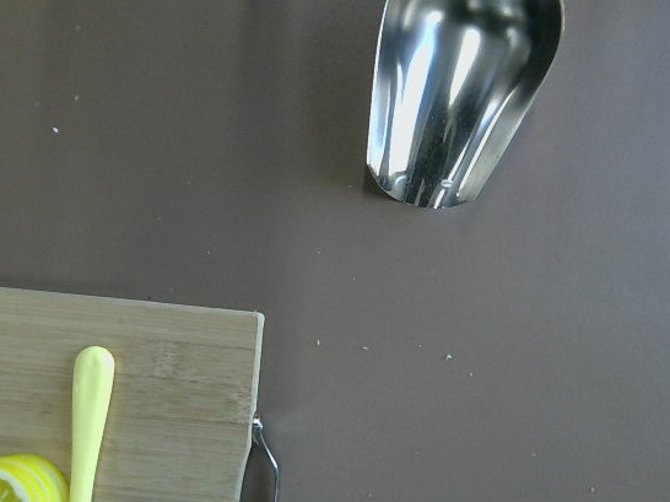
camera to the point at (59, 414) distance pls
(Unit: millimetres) 335 millimetres
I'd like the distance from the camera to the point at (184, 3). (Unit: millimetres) 350 millimetres
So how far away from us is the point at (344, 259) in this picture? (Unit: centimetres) 34.8 centimetres
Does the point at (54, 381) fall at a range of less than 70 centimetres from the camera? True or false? True
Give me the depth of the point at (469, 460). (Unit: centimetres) 34.5 centimetres
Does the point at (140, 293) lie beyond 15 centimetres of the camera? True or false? True
